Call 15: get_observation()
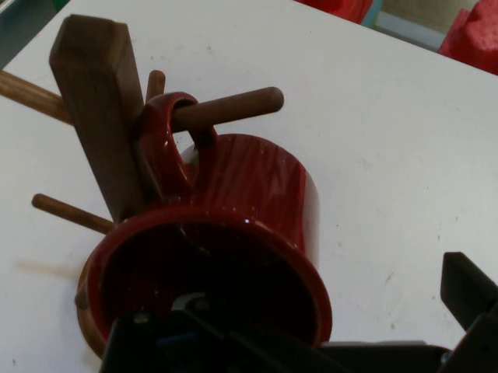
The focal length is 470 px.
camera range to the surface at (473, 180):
20.7 in
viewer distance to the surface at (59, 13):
23.9 in
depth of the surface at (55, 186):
19.1 in
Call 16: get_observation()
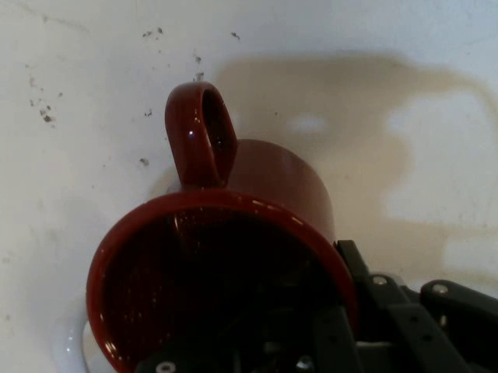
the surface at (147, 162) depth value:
10.6 in
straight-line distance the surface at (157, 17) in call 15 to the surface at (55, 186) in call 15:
10.6 in
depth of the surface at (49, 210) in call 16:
11.5 in
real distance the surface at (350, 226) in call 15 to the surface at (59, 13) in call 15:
17.8 in
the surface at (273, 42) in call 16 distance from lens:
9.4 in
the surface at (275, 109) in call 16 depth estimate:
9.7 in
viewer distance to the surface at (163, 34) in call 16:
9.8 in
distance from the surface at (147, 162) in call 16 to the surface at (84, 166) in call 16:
1.6 in
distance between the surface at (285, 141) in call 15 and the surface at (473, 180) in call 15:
8.3 in
